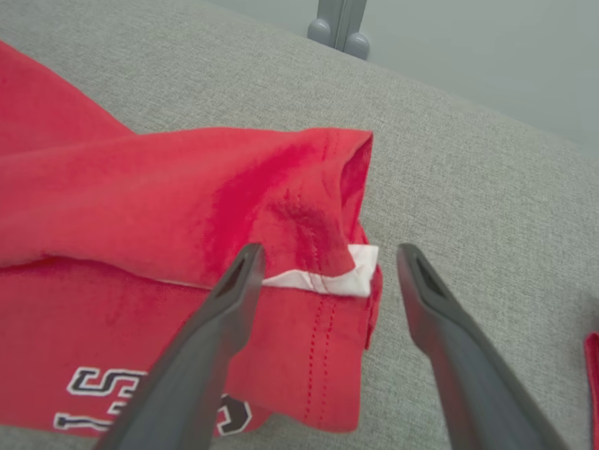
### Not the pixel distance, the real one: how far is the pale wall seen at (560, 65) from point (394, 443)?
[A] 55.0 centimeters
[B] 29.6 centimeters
[A] 55.0 centimeters

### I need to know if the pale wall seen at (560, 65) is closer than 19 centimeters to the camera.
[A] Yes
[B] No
[B] No

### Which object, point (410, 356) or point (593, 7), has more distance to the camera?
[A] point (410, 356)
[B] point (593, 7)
[B] point (593, 7)

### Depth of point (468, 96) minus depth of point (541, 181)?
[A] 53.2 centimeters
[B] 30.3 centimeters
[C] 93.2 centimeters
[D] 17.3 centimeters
[B] 30.3 centimeters

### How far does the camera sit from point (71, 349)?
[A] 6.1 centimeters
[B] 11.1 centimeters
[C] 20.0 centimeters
[B] 11.1 centimeters

